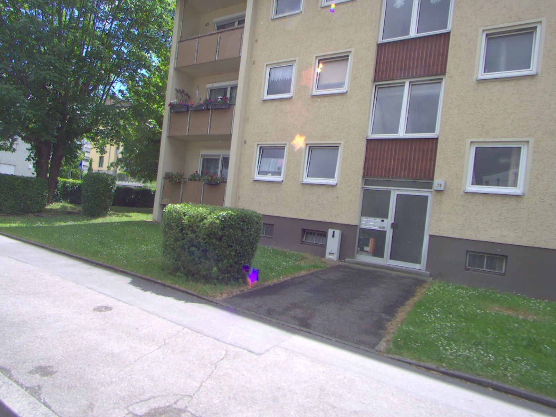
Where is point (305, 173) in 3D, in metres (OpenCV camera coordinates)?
(0.90, -1.09, 11.26)

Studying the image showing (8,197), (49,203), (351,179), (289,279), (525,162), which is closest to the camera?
(289,279)

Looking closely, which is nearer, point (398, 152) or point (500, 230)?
point (500, 230)

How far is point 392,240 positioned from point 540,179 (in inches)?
142

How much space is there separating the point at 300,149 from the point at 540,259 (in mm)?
6869

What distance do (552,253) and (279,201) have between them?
7236mm

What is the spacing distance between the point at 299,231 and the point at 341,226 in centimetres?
141

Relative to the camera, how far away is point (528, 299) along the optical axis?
24.3ft

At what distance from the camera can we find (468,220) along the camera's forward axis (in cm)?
891

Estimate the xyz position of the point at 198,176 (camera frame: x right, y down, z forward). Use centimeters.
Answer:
(-309, -121, 1326)

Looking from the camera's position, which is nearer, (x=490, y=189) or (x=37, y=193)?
(x=490, y=189)

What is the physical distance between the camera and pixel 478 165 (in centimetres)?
898

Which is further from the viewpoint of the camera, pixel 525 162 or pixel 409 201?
pixel 409 201

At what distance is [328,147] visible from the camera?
11040 millimetres

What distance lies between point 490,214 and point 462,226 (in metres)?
0.66

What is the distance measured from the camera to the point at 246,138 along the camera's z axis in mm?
12442

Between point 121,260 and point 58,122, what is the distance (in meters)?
10.5

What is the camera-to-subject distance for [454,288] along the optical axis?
7.70 m

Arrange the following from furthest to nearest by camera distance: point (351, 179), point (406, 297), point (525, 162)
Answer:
point (351, 179), point (525, 162), point (406, 297)

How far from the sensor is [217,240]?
5.58 metres

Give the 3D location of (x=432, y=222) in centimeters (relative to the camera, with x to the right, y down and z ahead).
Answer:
(409, 37, 929)

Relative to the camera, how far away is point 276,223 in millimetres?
11604

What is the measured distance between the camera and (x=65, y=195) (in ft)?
66.7
